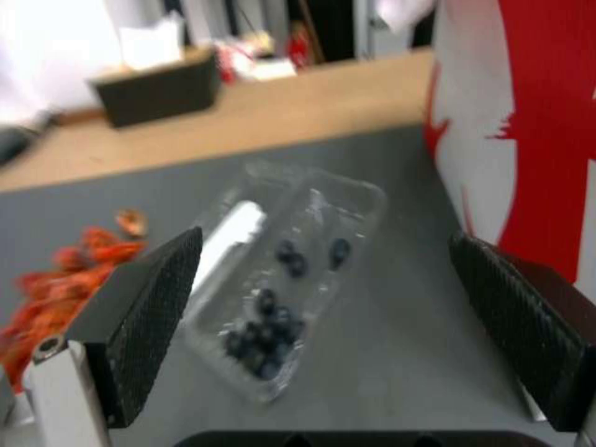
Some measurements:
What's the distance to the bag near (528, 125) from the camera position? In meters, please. roughly 0.171 m
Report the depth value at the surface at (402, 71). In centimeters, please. roughly 58.9 cm
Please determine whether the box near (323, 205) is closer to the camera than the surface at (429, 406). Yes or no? no
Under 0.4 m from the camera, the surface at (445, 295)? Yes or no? yes
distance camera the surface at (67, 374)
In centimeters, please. roughly 6.3 cm
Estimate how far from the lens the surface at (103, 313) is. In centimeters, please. roughly 7.7 cm
